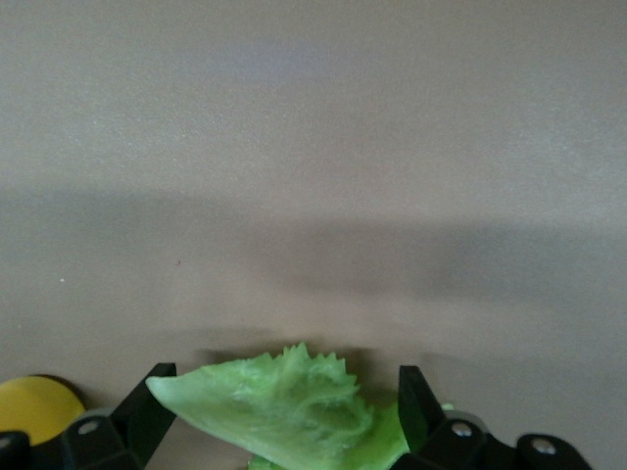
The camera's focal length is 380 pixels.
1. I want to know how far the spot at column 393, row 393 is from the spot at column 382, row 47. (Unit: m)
about 0.142 m
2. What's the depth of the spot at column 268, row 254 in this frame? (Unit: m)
about 0.156 m
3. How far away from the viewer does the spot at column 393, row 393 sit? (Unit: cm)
about 16.2 cm
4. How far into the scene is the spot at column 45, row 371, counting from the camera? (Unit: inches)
about 6.4 in
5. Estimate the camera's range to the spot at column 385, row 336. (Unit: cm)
about 15.9 cm
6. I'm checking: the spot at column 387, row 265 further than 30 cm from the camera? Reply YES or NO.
NO
